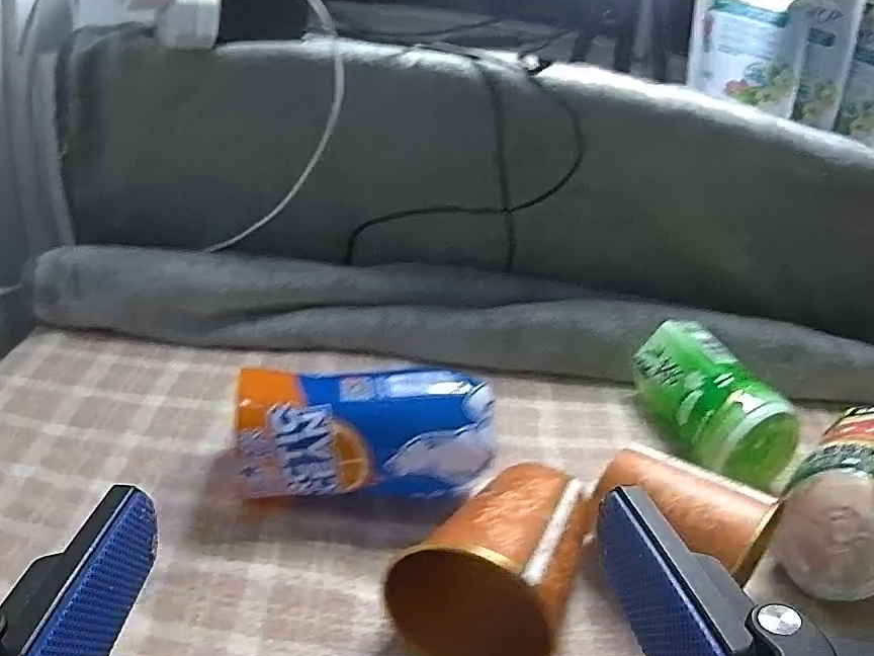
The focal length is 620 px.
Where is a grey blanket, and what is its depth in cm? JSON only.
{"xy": [430, 313], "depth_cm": 41.8}
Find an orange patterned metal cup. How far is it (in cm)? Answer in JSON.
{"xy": [475, 596], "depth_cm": 25.3}
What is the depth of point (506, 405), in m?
0.395
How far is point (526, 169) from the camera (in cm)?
40.2
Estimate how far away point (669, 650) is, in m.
0.076
